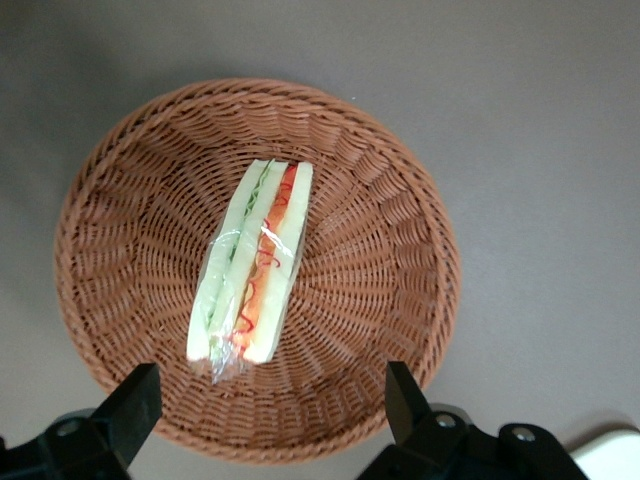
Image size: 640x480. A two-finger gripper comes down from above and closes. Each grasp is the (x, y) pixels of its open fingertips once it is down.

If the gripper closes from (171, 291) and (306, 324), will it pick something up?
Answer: Yes

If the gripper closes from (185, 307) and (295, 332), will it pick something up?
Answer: Yes

